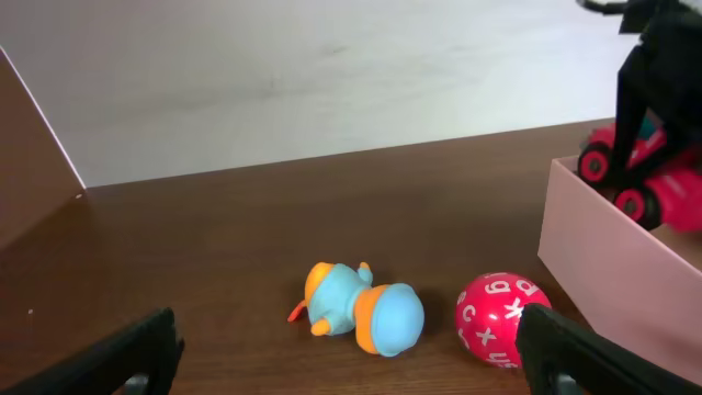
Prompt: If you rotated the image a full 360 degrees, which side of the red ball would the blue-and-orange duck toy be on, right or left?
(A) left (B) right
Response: A

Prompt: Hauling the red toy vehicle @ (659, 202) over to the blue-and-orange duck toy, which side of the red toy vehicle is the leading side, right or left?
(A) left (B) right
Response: A

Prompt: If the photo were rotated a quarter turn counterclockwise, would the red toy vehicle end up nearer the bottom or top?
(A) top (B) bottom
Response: A

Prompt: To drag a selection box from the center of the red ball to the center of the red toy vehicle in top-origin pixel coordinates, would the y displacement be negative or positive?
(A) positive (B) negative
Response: B

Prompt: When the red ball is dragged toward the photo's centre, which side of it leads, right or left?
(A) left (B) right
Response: A

